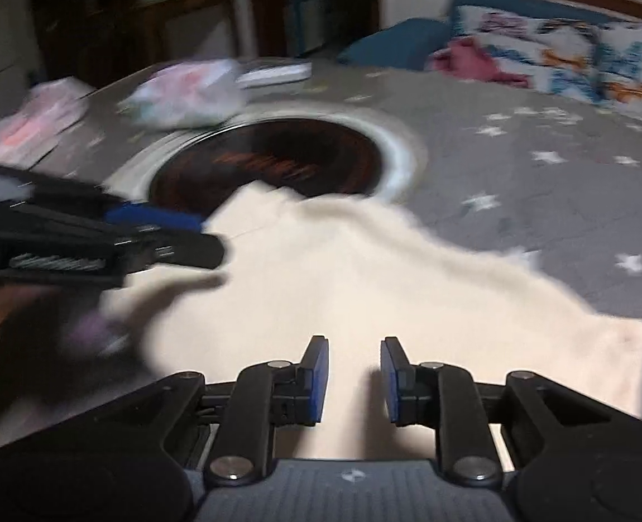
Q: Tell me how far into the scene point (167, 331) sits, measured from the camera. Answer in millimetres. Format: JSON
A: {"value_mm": 210}
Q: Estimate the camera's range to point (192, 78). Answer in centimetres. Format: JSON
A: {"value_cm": 44}
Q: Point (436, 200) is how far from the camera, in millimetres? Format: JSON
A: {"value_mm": 313}
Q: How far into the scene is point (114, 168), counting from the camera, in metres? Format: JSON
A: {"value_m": 0.42}
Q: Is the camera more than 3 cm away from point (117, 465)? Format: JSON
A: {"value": true}
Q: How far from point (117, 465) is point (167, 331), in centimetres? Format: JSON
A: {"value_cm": 16}
